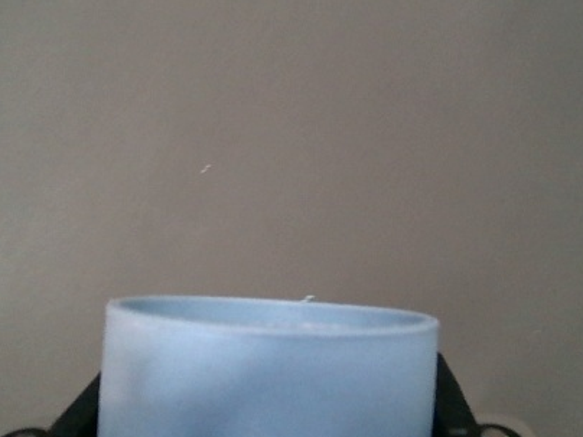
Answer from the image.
Find the depth of the cup at x=270, y=405. [mm] Return JSON.
Answer:
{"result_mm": 98}
What is the direct line distance between the surface at x=461, y=195 and the surface at x=401, y=142? [mm] Return JSON.
Answer:
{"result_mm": 74}
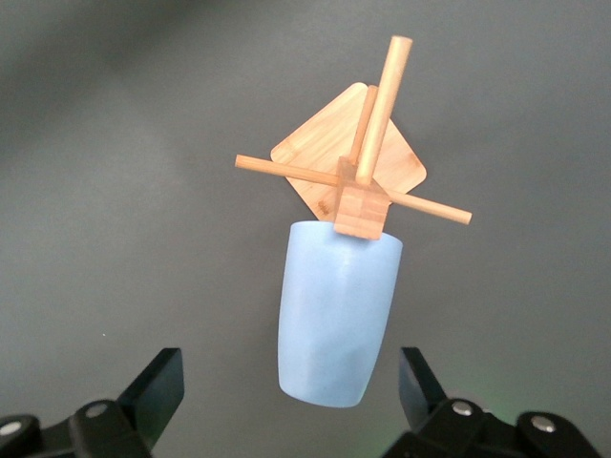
Find the depth of the cup at x=339, y=316. [mm] Return JSON.
Answer:
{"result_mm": 206}
What is the direct line distance between the cup at x=339, y=316 and the surface at x=479, y=424? [mm] Return JSON.
Answer:
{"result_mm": 112}
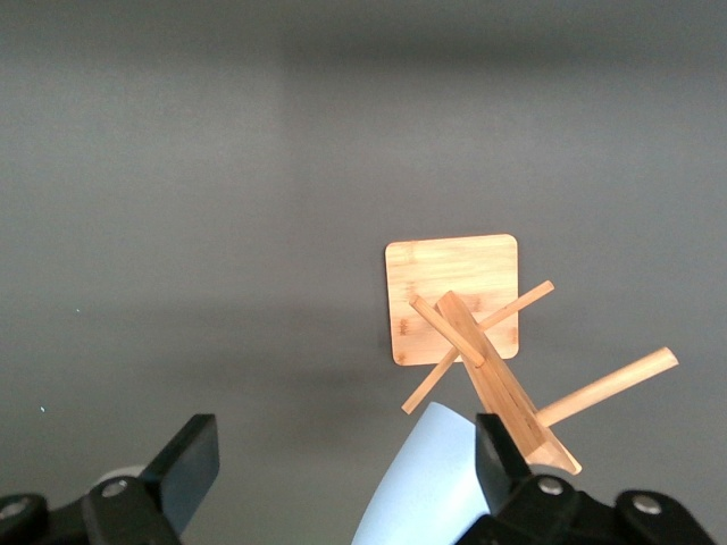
Find the depth of the cup at x=425, y=488. [mm] Return JSON.
Answer:
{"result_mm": 245}
What is the direct line distance between the surface at x=486, y=480 and the cup at x=425, y=488? [mm] Return JSON.
Answer:
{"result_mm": 125}
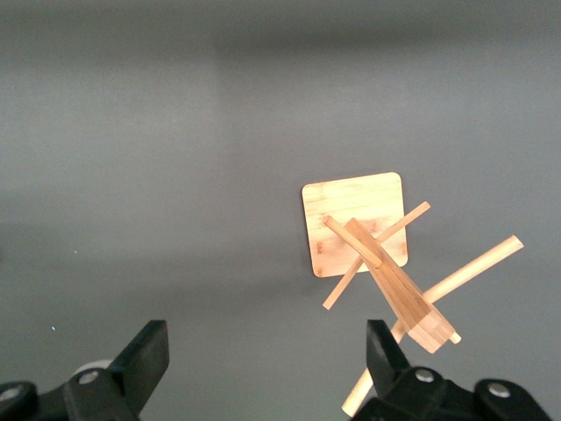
Find the depth of the rack at x=382, y=262. [mm] Return JSON.
Answer:
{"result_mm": 347}
What is the direct line distance between the surface at x=397, y=15 and the rack at x=382, y=262? [mm] Return JSON.
Answer:
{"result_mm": 397}
